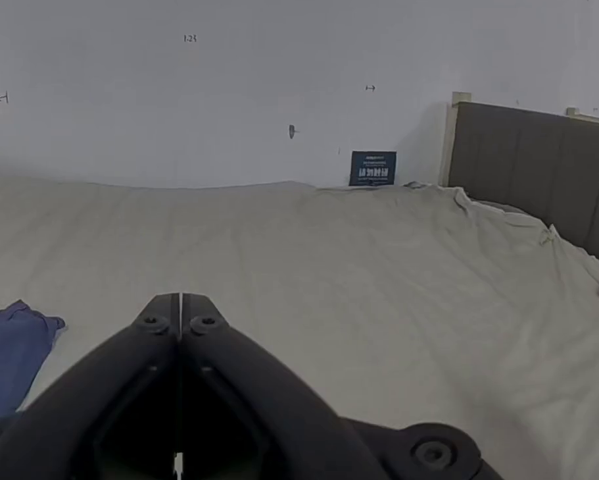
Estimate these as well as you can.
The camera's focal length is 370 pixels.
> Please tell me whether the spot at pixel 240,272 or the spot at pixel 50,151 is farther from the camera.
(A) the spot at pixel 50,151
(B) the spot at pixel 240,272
A
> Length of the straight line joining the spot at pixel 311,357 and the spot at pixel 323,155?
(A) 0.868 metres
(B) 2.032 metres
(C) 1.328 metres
A
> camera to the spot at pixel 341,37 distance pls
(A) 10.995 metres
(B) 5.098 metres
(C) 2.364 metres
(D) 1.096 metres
D
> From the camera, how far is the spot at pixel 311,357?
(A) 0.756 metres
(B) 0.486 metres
B
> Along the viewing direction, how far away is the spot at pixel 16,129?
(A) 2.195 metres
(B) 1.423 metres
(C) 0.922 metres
C
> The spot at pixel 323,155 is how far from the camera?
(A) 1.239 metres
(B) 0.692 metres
A
